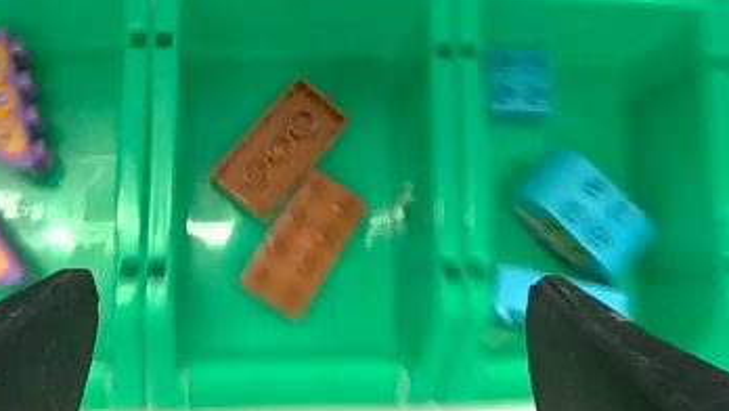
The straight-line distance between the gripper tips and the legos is 0.235 m.
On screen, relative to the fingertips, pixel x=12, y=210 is higher.
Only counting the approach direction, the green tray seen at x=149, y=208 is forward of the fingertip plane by 0.106 m.
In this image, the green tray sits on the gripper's left.
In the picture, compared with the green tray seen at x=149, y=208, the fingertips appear lower.
